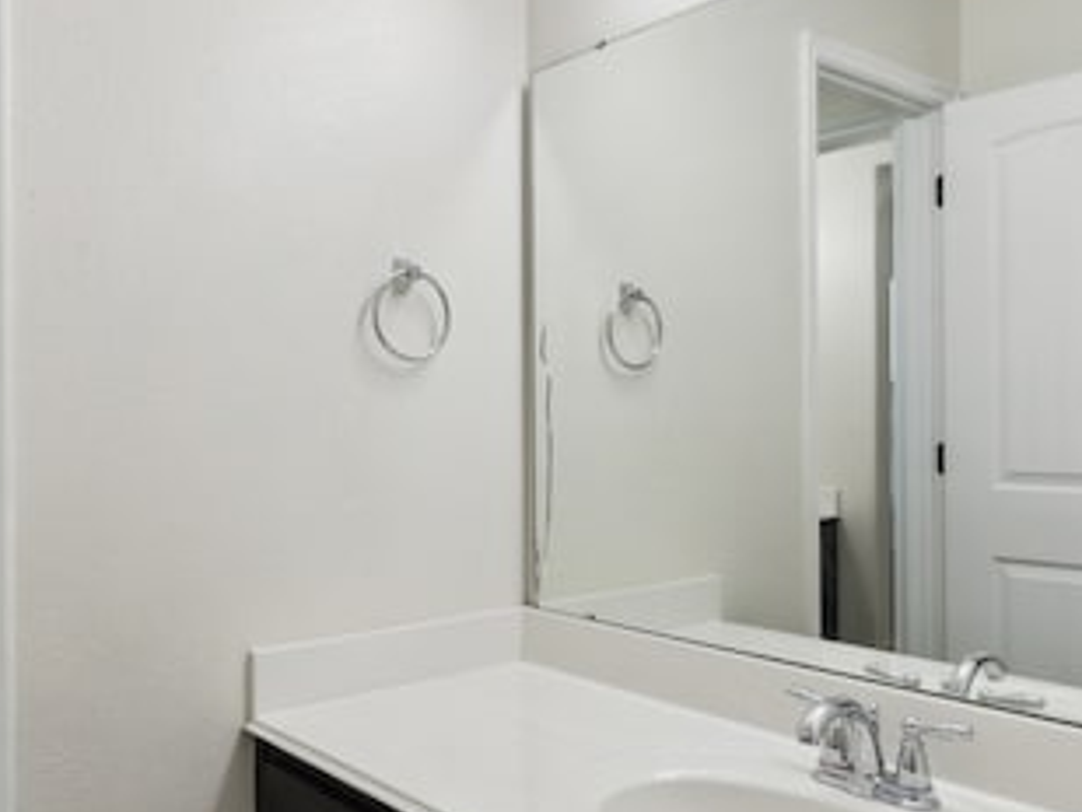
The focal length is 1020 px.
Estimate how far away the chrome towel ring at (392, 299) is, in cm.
163.7
